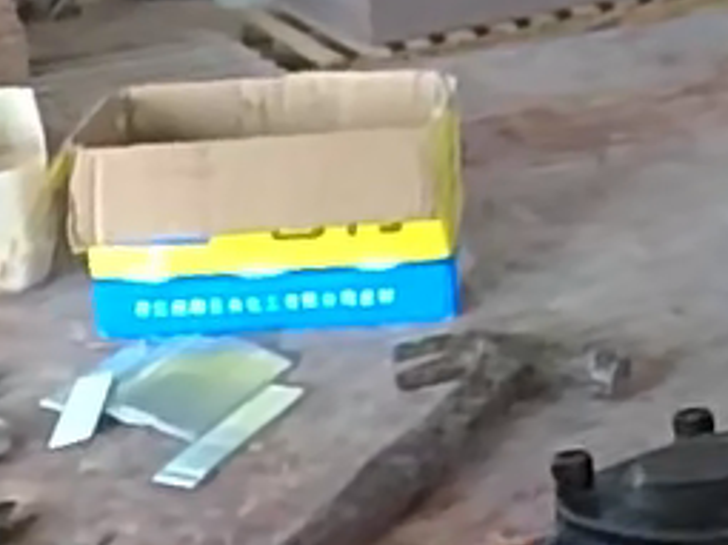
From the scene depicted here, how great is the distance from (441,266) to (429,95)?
0.381 ft

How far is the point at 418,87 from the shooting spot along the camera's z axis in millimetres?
1123

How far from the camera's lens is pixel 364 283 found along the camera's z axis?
1.079 meters

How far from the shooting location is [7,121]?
1.329 m

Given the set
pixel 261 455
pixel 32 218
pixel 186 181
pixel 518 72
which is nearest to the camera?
pixel 261 455

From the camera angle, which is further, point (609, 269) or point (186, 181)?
point (609, 269)

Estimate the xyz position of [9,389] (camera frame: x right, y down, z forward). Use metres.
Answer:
(-0.230, 0.076, 1.062)

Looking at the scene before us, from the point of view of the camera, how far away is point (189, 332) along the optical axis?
1.110 metres

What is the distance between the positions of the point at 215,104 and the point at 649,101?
0.480 meters

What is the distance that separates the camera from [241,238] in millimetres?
1056

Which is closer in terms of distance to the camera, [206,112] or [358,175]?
[358,175]

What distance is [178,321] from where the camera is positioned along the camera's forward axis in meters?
1.110

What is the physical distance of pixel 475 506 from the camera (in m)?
0.872

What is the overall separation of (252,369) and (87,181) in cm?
16.2

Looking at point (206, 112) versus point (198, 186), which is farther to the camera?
point (206, 112)

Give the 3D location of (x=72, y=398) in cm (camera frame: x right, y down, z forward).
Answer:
(-18.3, 7.9, 102.9)

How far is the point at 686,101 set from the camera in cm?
150.7

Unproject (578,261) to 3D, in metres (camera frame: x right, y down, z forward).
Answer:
(0.153, -0.008, 1.191)

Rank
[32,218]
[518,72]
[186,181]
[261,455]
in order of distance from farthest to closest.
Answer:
1. [518,72]
2. [32,218]
3. [186,181]
4. [261,455]

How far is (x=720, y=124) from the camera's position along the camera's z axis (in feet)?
4.698

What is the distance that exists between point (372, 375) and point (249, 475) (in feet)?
0.401

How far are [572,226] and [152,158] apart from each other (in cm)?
35.2

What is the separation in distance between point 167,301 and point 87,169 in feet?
0.365
